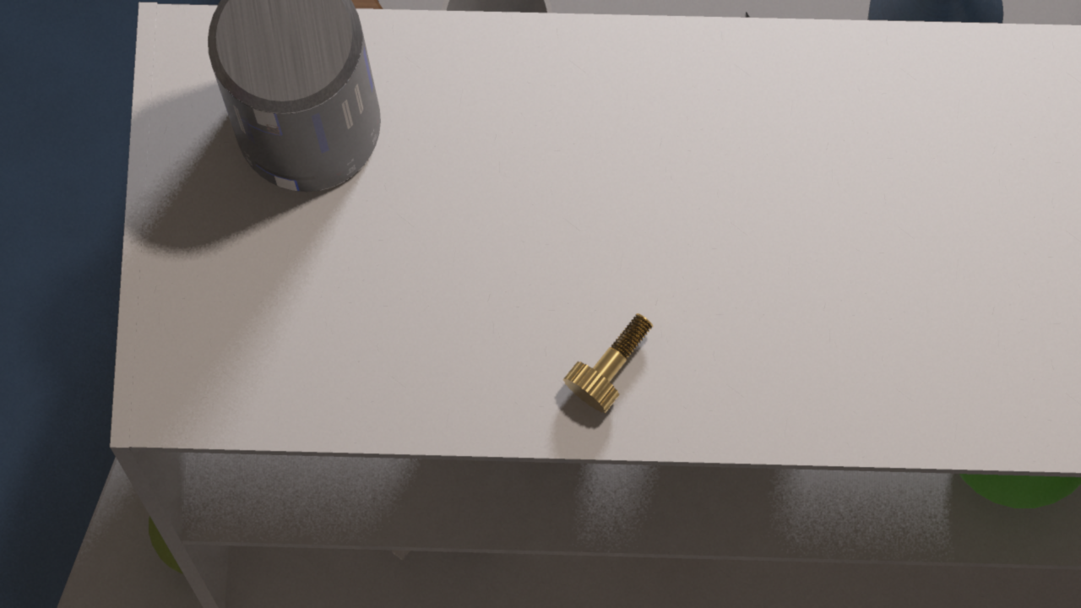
Is the bolt seen at x=606, y=367 further away from the camera than the surface at x=356, y=3?
A. No
B. Yes
-> A. No
Is the surface at x=862, y=567 further away from the camera than the surface at x=320, y=225?
A. Yes
B. No
-> A. Yes
Is the surface at x=523, y=8 further away from the camera than the can seen at x=296, y=89?
A. Yes
B. No
-> A. Yes
